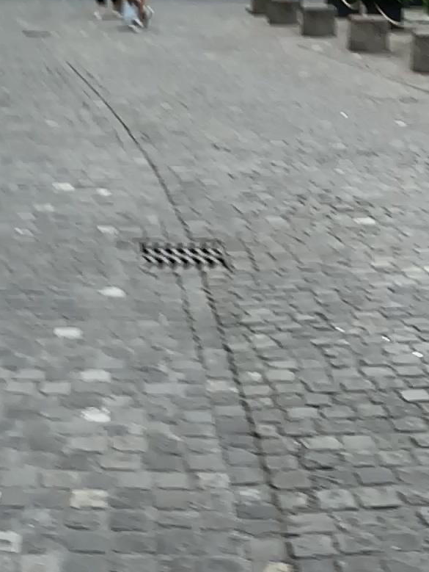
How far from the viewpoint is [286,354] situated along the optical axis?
3892mm

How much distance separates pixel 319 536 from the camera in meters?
2.74

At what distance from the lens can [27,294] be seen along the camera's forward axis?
4402 millimetres

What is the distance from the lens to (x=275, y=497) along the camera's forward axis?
2.92m

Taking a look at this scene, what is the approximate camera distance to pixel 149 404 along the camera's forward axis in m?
3.47
